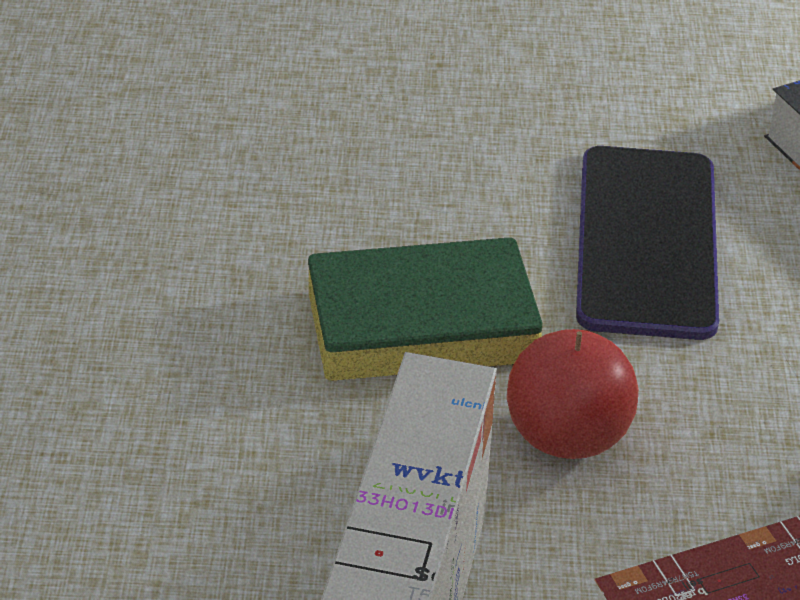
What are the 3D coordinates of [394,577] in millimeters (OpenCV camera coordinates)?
(-2, 107, 796)

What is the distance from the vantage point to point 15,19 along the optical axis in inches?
48.96

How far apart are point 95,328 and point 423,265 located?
0.167 m

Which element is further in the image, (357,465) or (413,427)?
(357,465)

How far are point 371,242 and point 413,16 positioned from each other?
217 millimetres

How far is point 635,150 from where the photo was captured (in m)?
1.149

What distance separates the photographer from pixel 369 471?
0.838 meters

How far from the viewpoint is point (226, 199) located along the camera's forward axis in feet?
3.673

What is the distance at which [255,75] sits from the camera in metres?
1.207

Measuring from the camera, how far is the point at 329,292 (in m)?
1.025

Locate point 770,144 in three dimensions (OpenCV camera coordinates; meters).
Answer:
(0.209, -0.088, 1.171)

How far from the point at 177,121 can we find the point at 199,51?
2.76 inches

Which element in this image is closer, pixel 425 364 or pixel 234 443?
pixel 425 364

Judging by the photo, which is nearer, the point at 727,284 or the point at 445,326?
the point at 445,326

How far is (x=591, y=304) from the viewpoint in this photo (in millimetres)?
1051

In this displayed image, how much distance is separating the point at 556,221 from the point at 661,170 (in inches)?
2.75

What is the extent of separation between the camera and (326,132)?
1.167 metres

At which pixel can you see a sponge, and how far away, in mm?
(421, 306), 1020 mm
